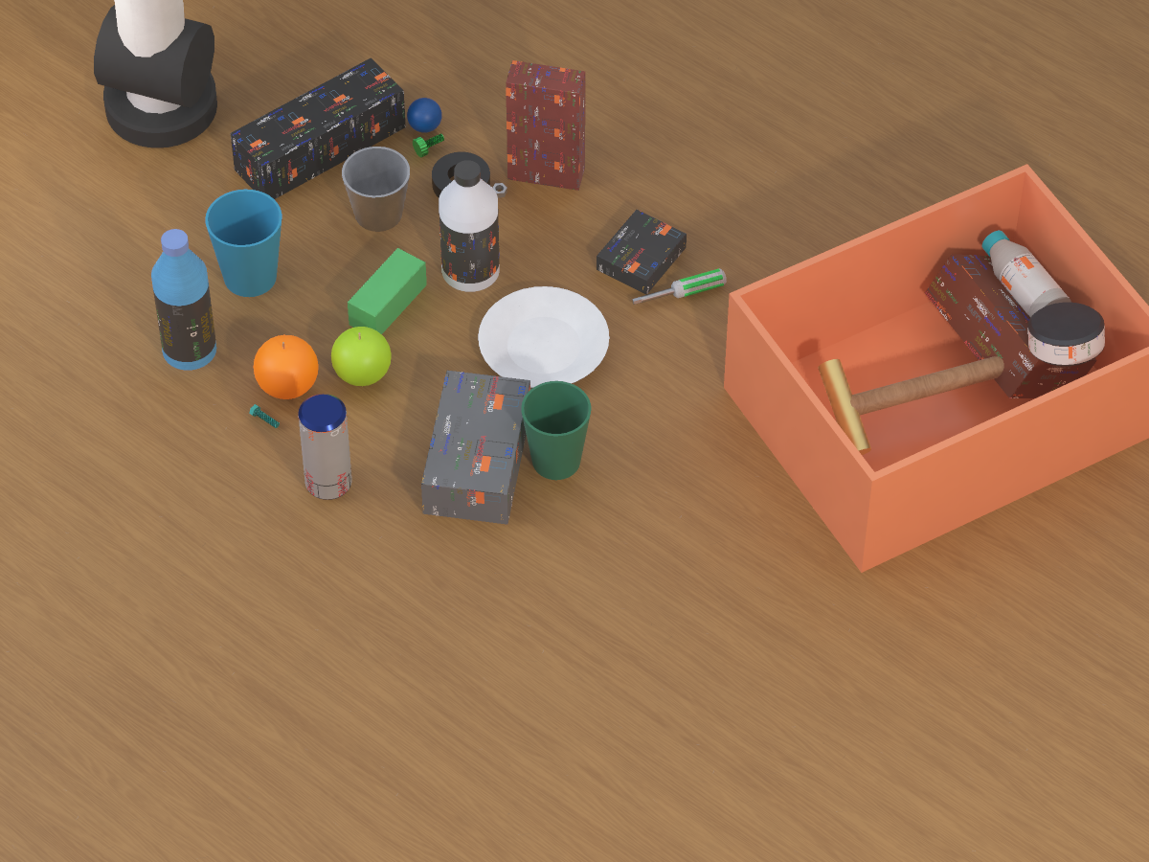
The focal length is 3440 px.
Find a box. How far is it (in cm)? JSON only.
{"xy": [995, 327], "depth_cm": 391.7}
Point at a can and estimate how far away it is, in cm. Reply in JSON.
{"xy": [1066, 334], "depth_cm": 383.8}
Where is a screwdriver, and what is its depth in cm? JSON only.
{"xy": [688, 285], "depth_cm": 405.2}
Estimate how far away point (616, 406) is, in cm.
396.8
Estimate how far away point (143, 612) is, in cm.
379.1
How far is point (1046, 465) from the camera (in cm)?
386.5
